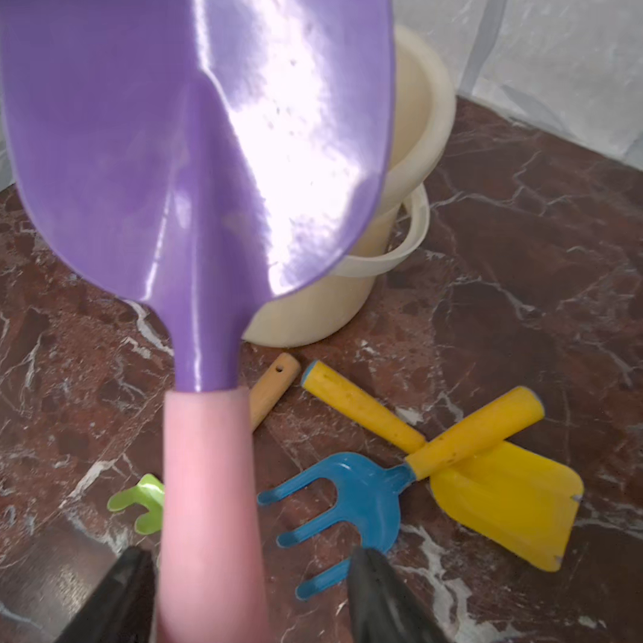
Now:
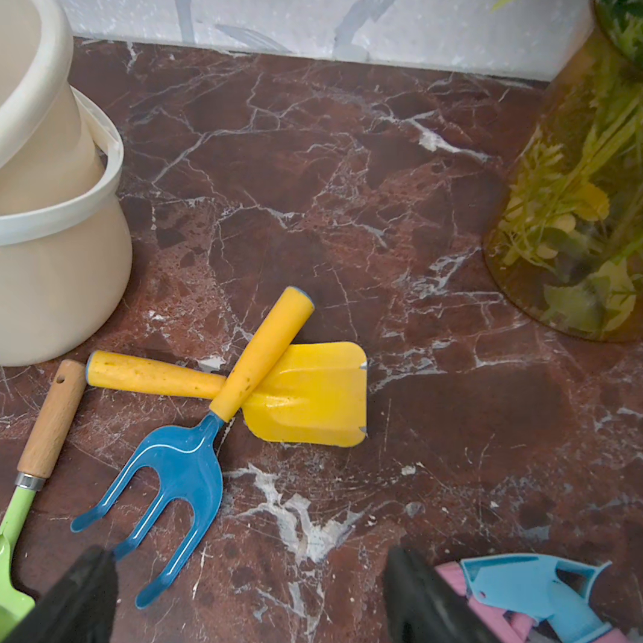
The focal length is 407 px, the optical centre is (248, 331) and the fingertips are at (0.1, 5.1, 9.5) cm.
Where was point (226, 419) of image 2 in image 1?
[418, 478]
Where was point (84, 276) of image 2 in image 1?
[341, 298]
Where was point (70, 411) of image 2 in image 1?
[276, 397]
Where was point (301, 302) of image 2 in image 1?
[531, 408]
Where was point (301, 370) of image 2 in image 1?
[503, 468]
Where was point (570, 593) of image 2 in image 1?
out of view
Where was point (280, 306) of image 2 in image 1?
[507, 401]
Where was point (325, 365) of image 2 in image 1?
[531, 476]
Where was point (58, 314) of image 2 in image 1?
[300, 317]
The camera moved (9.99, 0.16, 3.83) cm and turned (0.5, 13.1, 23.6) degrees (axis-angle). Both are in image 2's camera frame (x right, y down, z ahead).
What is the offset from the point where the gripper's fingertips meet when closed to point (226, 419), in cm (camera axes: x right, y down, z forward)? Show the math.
Same point in image 1: (418, 478)
Lens distortion: small
Without the rotation = (418, 478) rotated by (-0.5, -13.1, -23.6) degrees = (360, 414)
Parallax in x = 360 - 226 = 134 px
Pixels from centre = 360 - 248 = 112 px
Depth = (focal length * move right - pixels from centre * move ahead) / parallax = (407 * 9.99 - 112 * 3.83) / 134 = (4065.93 - 428.96) / 134 = 3636.97 / 134 = 27.1 cm
Right of the camera: about -1.5 cm
Down from the camera: about 5.5 cm
Offset = (right, down, depth) - fingertips = (-1.5, 5.5, 27.1) - (0.1, 5.1, 9.5) = (-1.6, 0.4, 17.6) cm
Between the fingers? no
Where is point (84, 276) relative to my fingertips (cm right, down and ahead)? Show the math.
Same point in image 1: (341, 298)
Lens distortion: small
Without the rotation = (341, 298) rotated by (-0.5, -13.1, -23.6) degrees = (229, 287)
Parallax in x = 229 - 84 = 145 px
Pixels from centre = 229 - 248 = -19 px
Depth = (focal length * move right - pixels from centre * move ahead) / parallax = (407 * 9.99 - (-19) * 3.83) / 145 = (4065.93 - (-72.77)) / 145 = 4138.7 / 145 = 28.5 cm
Right of the camera: about -11.5 cm
Down from the camera: about -3.6 cm
Offset = (right, down, depth) - fingertips = (-11.5, -3.6, 28.5) - (0.1, 5.1, 9.5) = (-11.6, -8.7, 19.0) cm
Between the fingers? no
